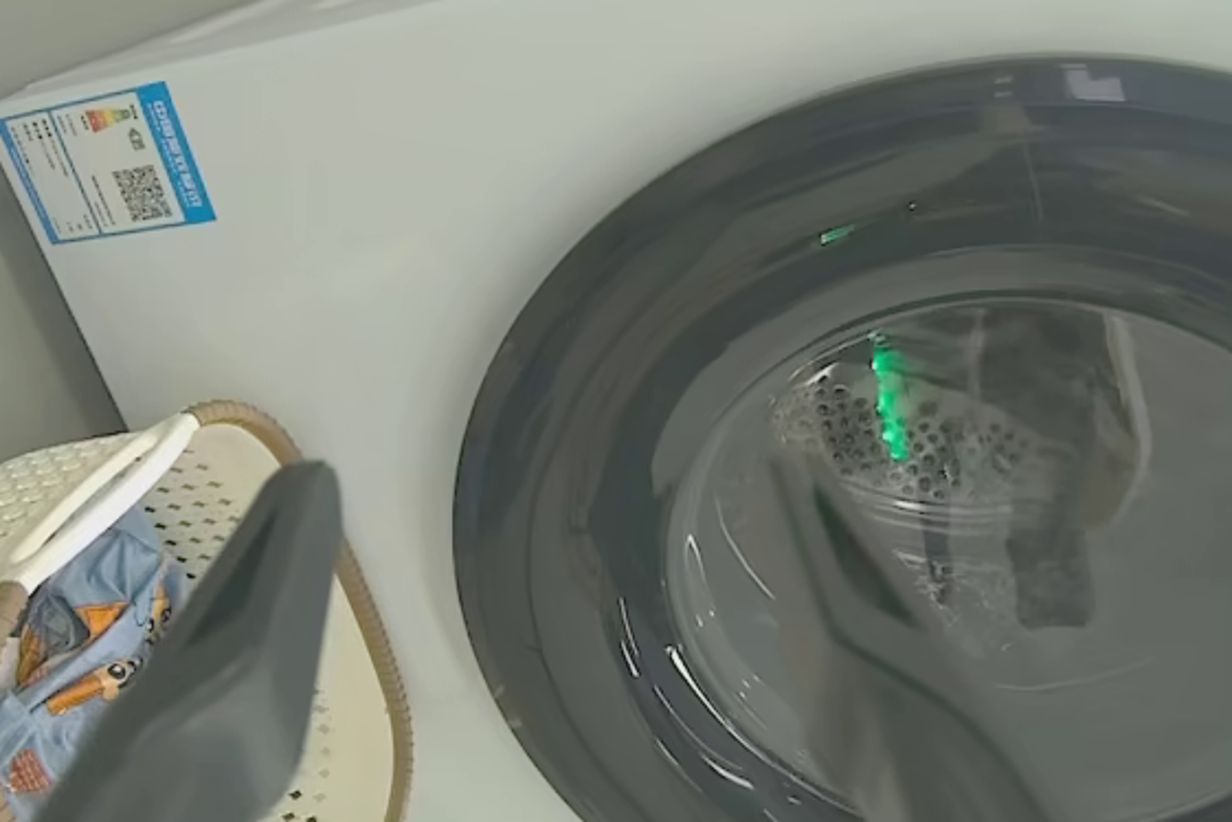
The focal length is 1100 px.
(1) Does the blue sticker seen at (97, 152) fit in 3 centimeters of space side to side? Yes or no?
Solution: no
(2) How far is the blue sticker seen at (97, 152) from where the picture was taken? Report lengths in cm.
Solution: Estimated at 50.2 centimeters.
